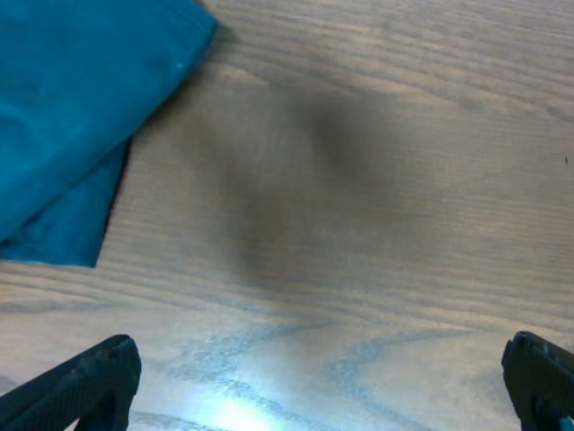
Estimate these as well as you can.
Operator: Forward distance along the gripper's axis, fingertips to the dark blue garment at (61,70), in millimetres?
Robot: 173 millimetres
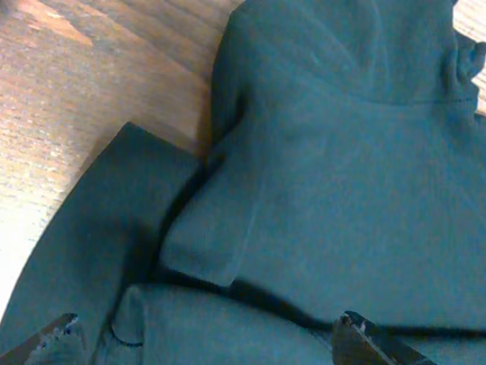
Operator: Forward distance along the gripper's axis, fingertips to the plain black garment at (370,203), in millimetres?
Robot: 157 millimetres
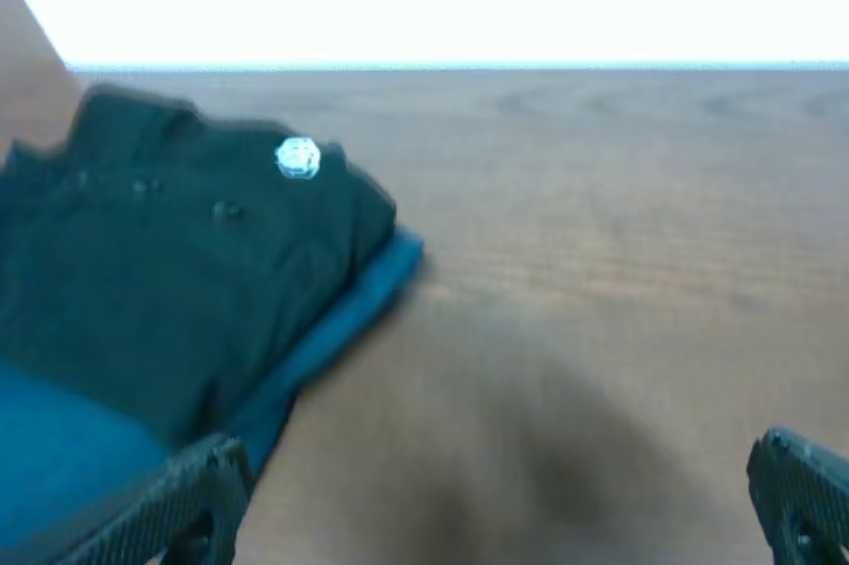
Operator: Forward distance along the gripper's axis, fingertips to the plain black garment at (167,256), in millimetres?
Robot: 137 millimetres
